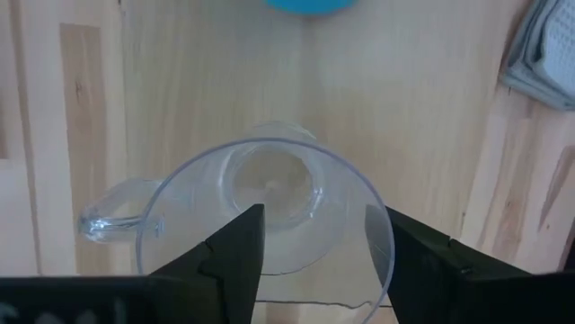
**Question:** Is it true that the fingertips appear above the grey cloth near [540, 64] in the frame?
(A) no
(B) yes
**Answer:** A

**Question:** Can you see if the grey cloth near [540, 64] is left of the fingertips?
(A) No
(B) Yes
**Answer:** A

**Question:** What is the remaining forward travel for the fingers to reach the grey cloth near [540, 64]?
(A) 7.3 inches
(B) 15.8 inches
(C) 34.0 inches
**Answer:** A

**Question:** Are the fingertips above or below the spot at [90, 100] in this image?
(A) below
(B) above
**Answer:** A

